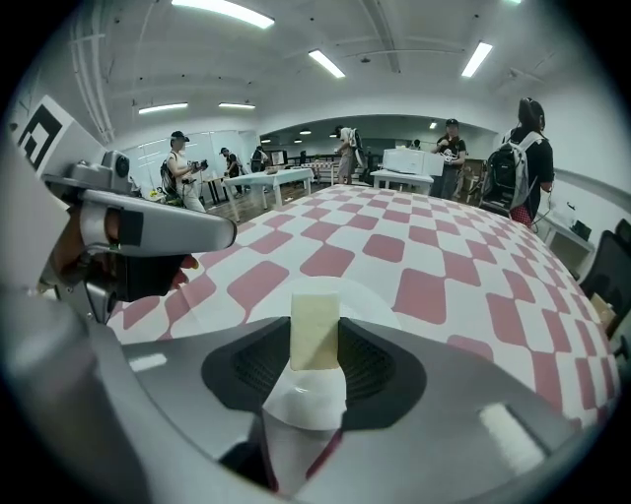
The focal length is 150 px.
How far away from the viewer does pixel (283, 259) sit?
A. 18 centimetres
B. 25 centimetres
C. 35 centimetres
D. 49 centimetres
B

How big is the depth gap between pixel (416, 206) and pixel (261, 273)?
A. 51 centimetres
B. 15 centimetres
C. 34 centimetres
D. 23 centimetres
D

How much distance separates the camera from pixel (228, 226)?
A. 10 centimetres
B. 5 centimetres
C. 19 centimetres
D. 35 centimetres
A

